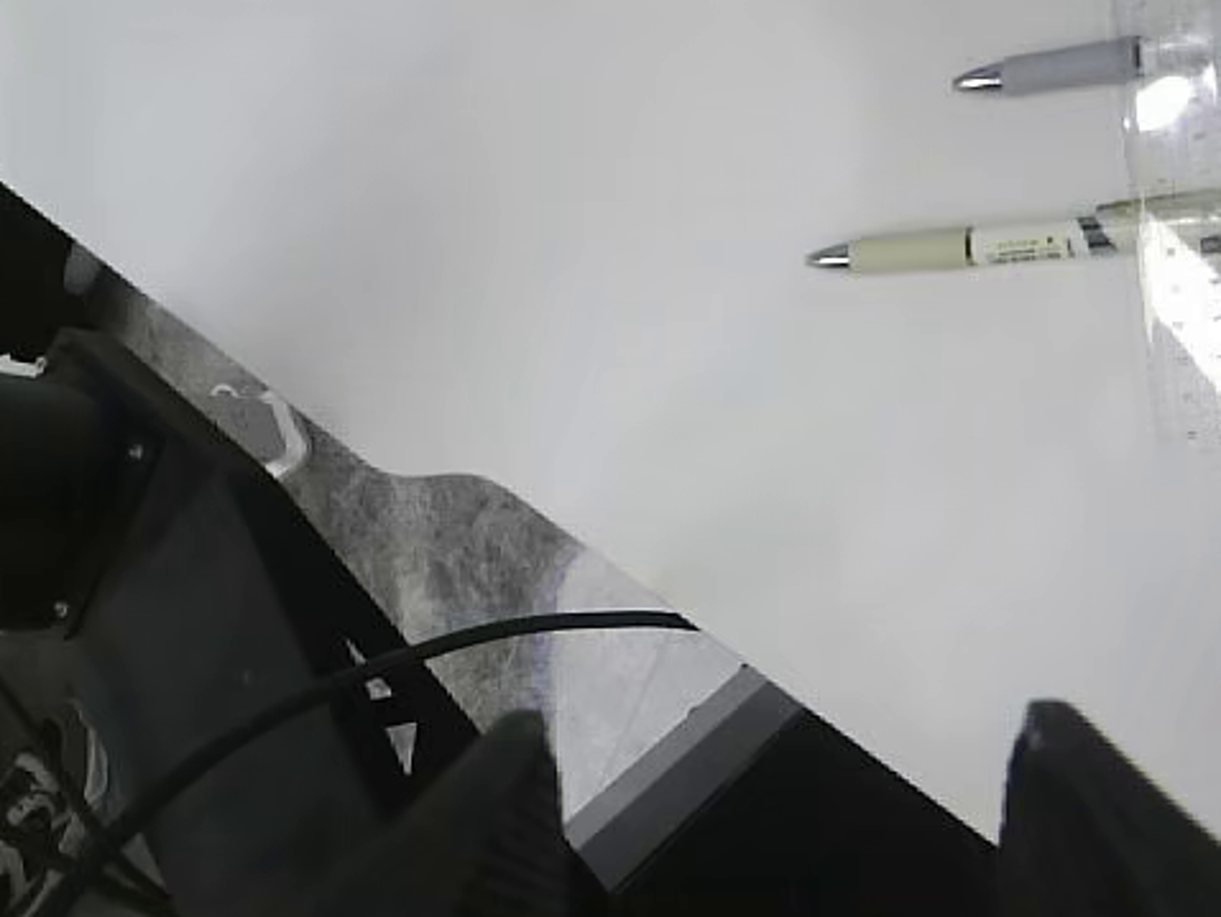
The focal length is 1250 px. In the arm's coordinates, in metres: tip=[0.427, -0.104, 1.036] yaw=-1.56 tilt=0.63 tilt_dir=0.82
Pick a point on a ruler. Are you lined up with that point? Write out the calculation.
Ruler: at (1186, 195)
Where the gripper would land if it went straight down: (1183, 562)
Error right in the image ≈ 0.001 m
Error up in the image ≈ 0.101 m
Image right, in the arm's axes = (cos(yaw), sin(yaw)) = (cos(-1.56), sin(-1.56)) = (0.011, -1.000)
Image up, in the arm's axes = (-sin(yaw), cos(yaw)) = (1.000, 0.011)
Move = error right · image right + error up · image up = 0.001 · (0.011, -1.000) + 0.101 · (1.000, 0.011) = (0.101, 0.000) m
New position = tip + move = (0.427, -0.104) + (0.101, 0.000) = (0.528, -0.104) m
Length of the move = √(0.101² + 0.000²) = 0.101 m
Lined up (within 0.02 m)? 0.101 ≥ 0.02, so no
